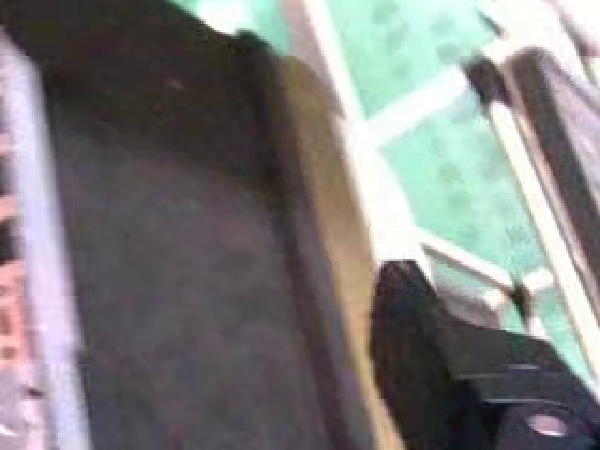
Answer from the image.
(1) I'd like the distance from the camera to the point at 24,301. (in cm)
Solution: Maybe 20.6 centimeters.
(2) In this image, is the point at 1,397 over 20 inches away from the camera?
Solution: No
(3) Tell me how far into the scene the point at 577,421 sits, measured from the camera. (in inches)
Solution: About 4.9 inches from the camera.
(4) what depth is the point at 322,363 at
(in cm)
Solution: I'd estimate 35.7 centimeters.
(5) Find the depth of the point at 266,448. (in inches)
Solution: That's 12.2 inches.
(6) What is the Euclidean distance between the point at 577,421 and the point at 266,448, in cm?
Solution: Approximately 19.7 centimeters.
